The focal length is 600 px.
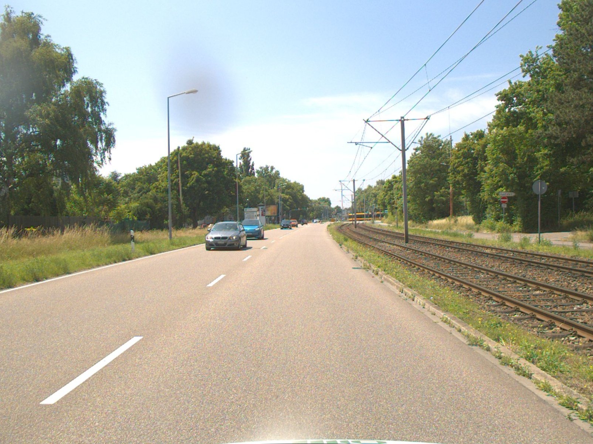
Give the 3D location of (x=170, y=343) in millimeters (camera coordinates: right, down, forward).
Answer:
(-1532, 1407, 7302)

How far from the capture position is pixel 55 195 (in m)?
48.5

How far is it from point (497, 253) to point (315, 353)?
1706cm

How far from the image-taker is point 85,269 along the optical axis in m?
18.7

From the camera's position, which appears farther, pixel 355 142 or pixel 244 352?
pixel 355 142

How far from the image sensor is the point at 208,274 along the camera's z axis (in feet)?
54.3

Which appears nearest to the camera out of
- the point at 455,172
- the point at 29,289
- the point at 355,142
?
the point at 29,289

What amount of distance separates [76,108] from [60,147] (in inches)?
113

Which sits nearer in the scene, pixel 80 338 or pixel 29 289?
pixel 80 338

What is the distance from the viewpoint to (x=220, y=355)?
22.0 ft

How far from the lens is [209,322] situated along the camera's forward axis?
8.92m

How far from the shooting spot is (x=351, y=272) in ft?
58.0

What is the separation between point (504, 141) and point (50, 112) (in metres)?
35.2

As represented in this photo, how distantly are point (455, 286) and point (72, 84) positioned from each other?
30.9m

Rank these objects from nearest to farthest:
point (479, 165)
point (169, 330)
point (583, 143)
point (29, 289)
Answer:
point (169, 330) < point (29, 289) < point (583, 143) < point (479, 165)

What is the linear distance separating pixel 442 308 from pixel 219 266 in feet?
35.4

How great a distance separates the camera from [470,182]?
2464 inches

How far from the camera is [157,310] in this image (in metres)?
10.1

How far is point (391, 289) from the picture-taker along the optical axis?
13.3 meters

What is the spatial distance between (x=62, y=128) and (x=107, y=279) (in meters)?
22.7

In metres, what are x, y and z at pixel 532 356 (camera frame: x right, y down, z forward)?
(2.56, 1.39, 6.45)

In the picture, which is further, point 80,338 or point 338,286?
point 338,286

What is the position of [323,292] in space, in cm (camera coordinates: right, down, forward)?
(57, 142, 1268)
